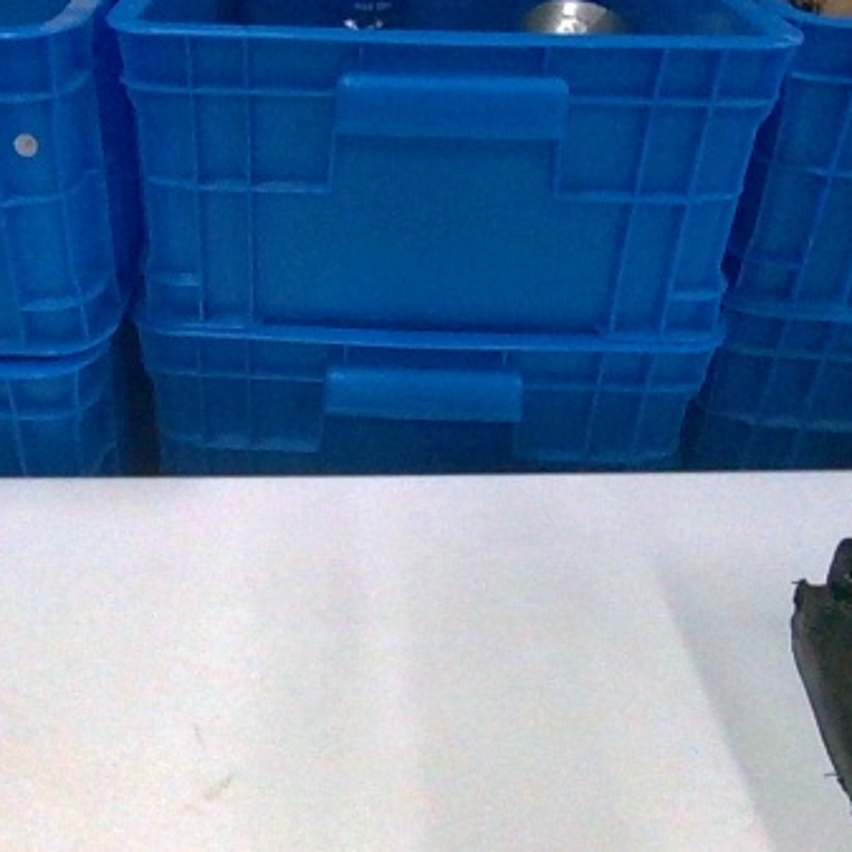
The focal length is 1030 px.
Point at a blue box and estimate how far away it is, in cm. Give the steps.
Location: (461, 173)
Edge pixels: (137, 115), (764, 115)
Size in pixels = 764 - 137 = 627 px
Real size ~ 29.2 cm
Depth = focal length * real size / size in pixels = 1030 * 29.2 / 627 = 48.0 cm
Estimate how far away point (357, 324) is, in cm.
53.6
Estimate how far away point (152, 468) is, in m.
0.614
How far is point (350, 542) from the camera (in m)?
0.477
